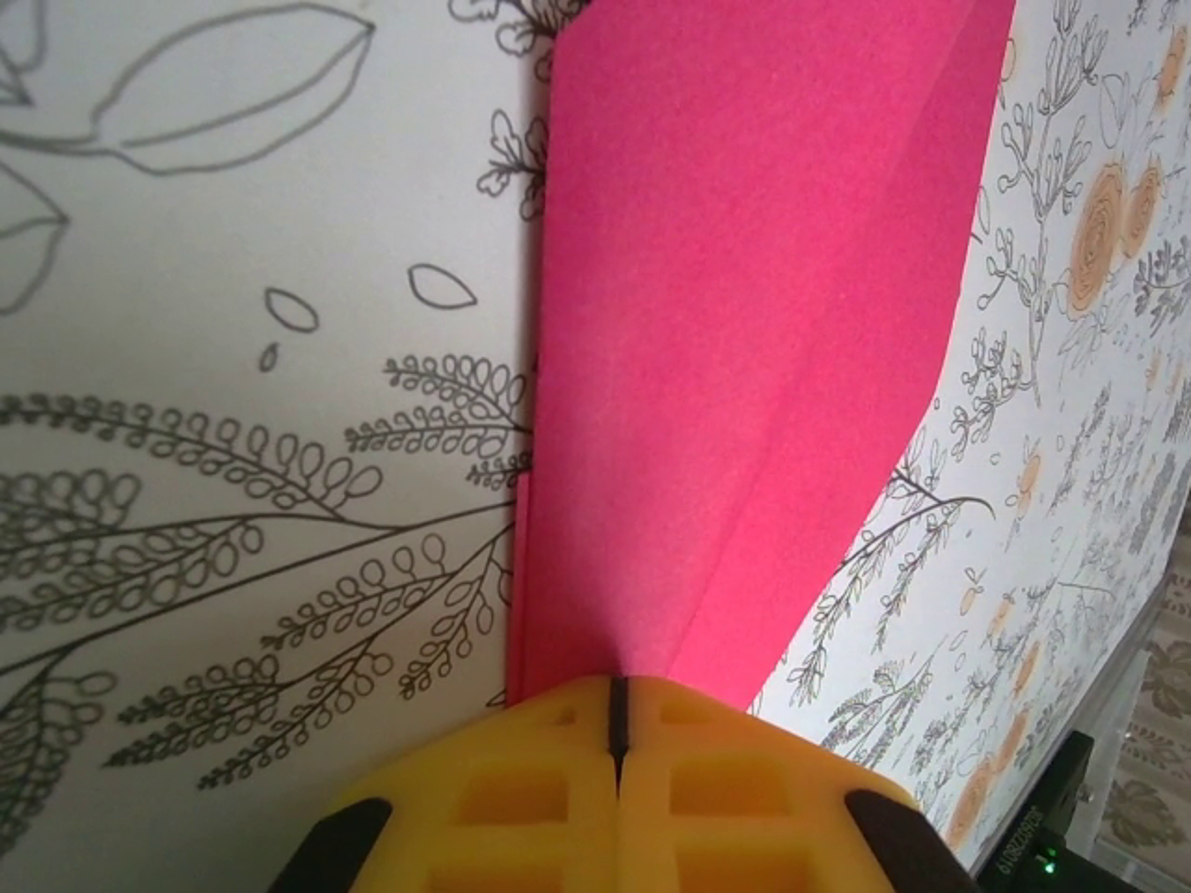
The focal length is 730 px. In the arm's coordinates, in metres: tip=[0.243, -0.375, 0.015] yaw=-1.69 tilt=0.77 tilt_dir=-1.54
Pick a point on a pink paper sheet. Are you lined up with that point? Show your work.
Pink paper sheet: pixel (767, 162)
Where the gripper would land if lowered vertically: (603, 704)
Error right in the picture ≈ 0.018 m
Error up in the picture ≈ 0.066 m
Picture right, in the arm's axes = (cos(yaw), sin(yaw)) = (cos(-1.69), sin(-1.69)) = (-0.119, -0.993)
Picture up, in the arm's axes = (-sin(yaw), cos(yaw)) = (0.993, -0.119)
Move = error right · picture right + error up · picture up = 0.018 · (-0.119, -0.993) + 0.066 · (0.993, -0.119) = (0.063, -0.026) m
Target = tip + move = (0.243, -0.375) + (0.063, -0.026) = (0.306, -0.401) m
Distance to move = √(0.063² + (-0.026)²) = 0.068 m
Lined up (within 0.02 m)? 0.068 ≥ 0.02, so no
